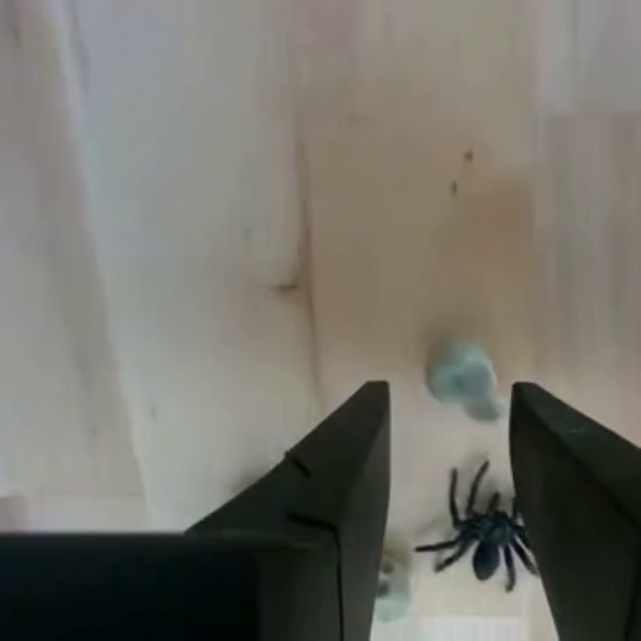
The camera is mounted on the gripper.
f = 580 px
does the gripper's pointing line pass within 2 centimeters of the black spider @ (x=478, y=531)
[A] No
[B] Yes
A
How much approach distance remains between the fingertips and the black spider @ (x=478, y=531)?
7 millimeters
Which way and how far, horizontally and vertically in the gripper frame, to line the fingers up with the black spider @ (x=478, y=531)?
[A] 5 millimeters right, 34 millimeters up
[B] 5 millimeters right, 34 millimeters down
B
